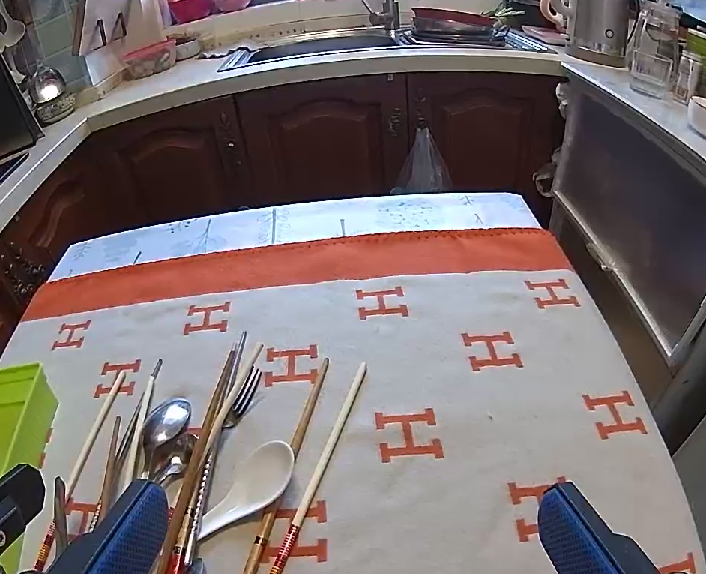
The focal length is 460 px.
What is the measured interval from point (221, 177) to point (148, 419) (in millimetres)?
785

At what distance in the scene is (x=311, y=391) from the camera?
36.7 centimetres

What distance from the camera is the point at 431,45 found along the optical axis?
3.196 ft

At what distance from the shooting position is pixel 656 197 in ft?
2.16

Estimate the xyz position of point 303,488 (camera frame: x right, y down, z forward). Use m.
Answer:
(-0.035, 0.142, 0.303)

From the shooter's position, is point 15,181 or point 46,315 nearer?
point 46,315

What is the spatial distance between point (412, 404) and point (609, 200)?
2.334 ft

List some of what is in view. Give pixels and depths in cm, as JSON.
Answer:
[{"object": "fork", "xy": [248, 390], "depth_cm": 36.7}]

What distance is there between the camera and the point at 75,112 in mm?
967

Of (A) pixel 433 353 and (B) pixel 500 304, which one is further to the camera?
(B) pixel 500 304

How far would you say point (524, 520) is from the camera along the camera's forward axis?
26.8 cm

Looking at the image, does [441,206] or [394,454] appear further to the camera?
[441,206]

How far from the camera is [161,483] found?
0.31 metres

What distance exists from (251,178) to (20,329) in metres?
0.66

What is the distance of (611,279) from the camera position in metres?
0.80

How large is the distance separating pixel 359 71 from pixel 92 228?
0.67 m

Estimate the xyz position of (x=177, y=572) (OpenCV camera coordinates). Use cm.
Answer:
(-11.9, 18.5, 24.6)

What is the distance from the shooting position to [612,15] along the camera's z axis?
817mm
